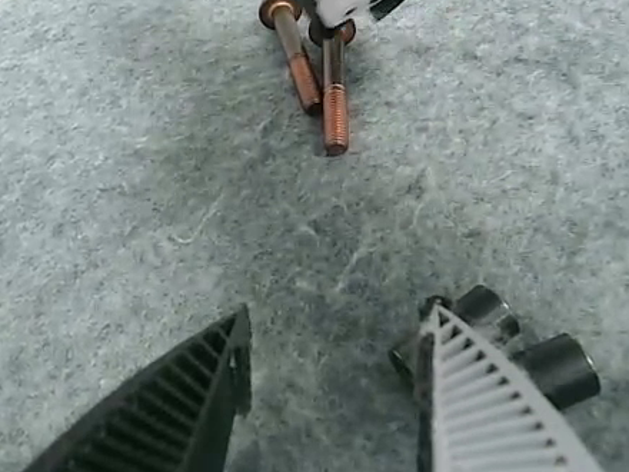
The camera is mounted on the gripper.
depth of point column 323, row 378
Roughly is fine.
Answer: I'd say 20 centimetres.
how far away is point column 40, row 87 from the camera in this shot
Roughly is fine.
Answer: I'd estimate 32 centimetres.
I'm wondering how far point column 159, row 215 is from point column 452, row 245. Roughly is fine.
Answer: Looks like 11 centimetres.
How far is point column 127, row 128 from where the picture was taken? Roughly is fine.
Answer: 29 centimetres, roughly.
Distance of point column 398, row 439 from the lens? Roughly is fine.
Answer: Maybe 18 centimetres.
In this picture, how far from the camera is point column 452, row 245? Roughly is fine.
Answer: It's 22 centimetres away.
